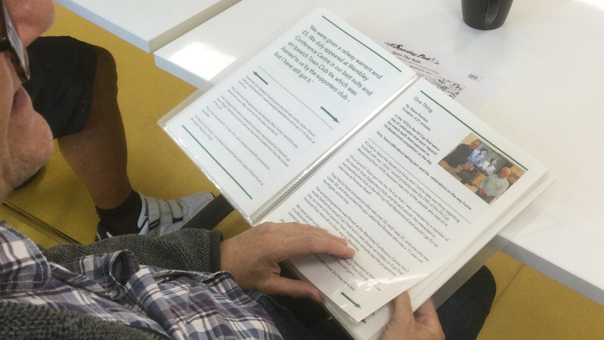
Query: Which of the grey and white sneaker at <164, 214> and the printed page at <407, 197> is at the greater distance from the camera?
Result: The grey and white sneaker
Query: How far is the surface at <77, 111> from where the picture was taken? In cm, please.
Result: 92.0 cm
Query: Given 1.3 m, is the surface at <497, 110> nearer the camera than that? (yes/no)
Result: Yes
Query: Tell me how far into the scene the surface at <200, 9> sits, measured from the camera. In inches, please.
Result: 28.4 in
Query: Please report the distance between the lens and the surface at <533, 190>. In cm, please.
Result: 56.3 cm
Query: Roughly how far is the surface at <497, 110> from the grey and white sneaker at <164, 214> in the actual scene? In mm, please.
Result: 821 mm
